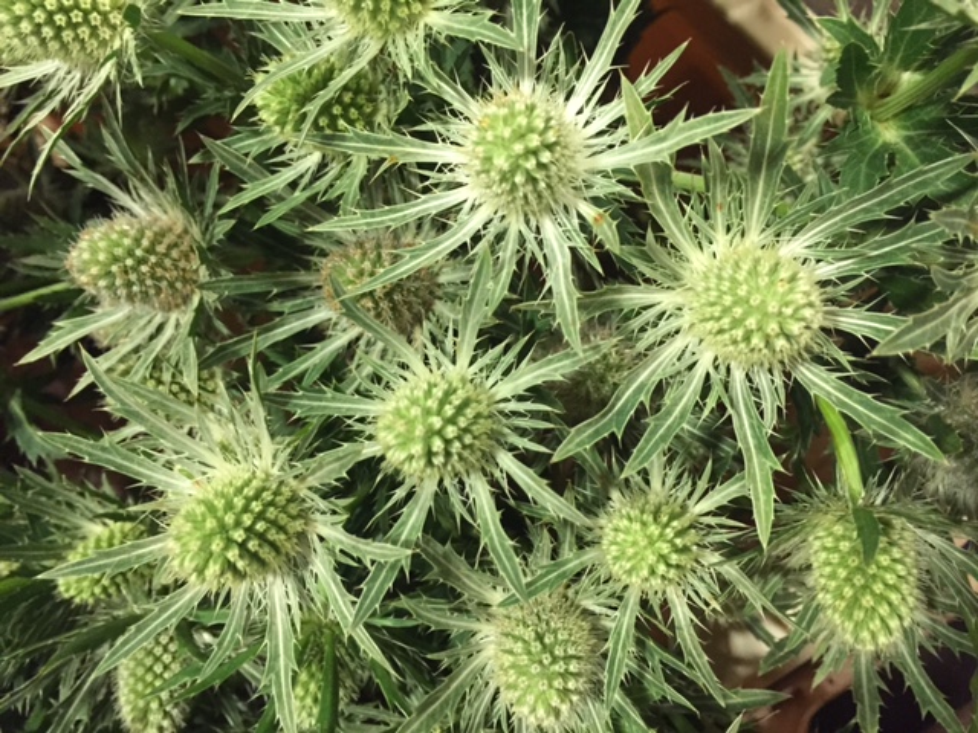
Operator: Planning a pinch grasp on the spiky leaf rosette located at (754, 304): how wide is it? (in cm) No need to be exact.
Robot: 7
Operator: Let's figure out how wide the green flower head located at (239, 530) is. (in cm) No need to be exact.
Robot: 3
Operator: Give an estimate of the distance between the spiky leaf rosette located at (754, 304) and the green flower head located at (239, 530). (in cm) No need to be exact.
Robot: 10
